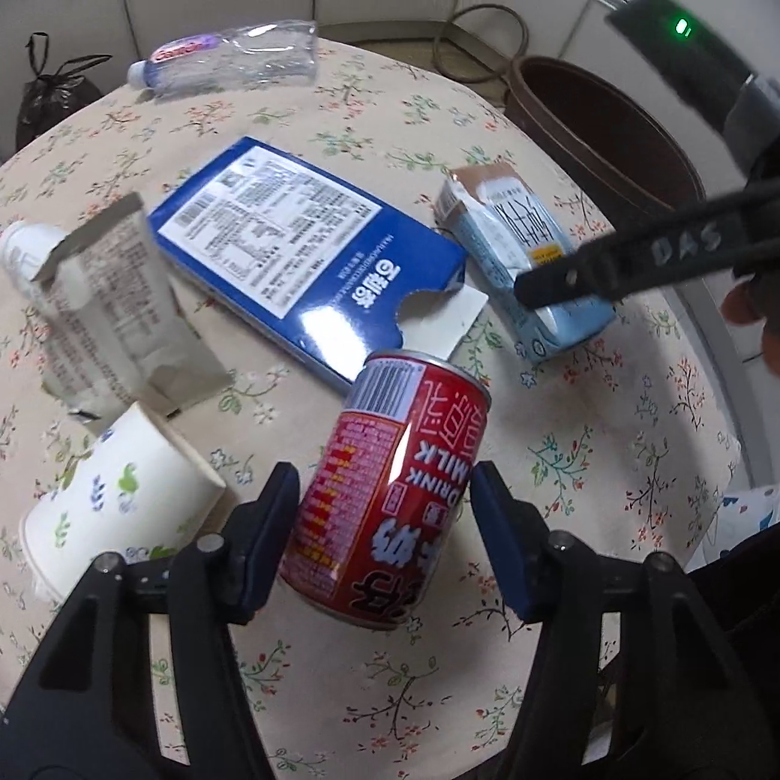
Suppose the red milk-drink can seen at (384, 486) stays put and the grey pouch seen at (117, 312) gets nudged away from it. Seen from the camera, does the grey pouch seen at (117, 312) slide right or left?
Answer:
left
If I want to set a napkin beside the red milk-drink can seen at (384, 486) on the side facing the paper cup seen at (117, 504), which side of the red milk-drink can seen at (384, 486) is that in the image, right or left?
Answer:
left
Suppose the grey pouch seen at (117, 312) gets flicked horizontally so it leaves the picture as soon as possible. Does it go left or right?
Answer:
left
